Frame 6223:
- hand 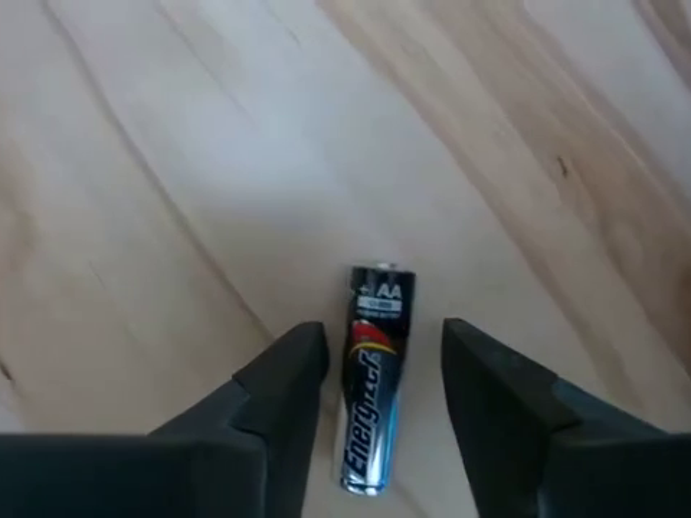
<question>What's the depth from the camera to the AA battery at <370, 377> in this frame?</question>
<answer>~9.1 centimeters.</answer>
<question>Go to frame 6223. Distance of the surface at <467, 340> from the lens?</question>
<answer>~9.0 centimeters.</answer>
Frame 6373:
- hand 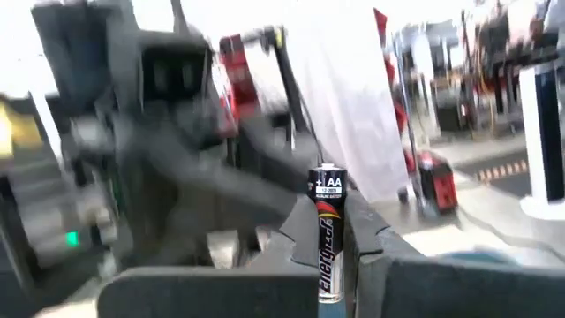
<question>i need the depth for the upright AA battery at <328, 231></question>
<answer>~8.4 centimeters.</answer>
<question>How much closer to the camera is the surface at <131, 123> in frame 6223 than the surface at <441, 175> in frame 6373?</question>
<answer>196.8 centimeters.</answer>
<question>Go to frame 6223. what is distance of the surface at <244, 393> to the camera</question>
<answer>~6.9 centimeters.</answer>
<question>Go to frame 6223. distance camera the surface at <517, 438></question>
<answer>~6.7 centimeters.</answer>
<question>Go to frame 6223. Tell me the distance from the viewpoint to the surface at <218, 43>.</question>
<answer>~8.9 centimeters.</answer>
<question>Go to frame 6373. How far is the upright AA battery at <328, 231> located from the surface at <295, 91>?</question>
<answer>~105.2 centimeters.</answer>
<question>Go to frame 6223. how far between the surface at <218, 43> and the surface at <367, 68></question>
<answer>~3.0 centimeters.</answer>
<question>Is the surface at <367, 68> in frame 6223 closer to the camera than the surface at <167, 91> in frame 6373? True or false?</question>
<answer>True.</answer>
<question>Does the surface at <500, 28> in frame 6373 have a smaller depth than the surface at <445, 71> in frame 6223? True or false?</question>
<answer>False.</answer>
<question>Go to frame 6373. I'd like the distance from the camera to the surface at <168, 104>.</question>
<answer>~17.5 centimeters.</answer>
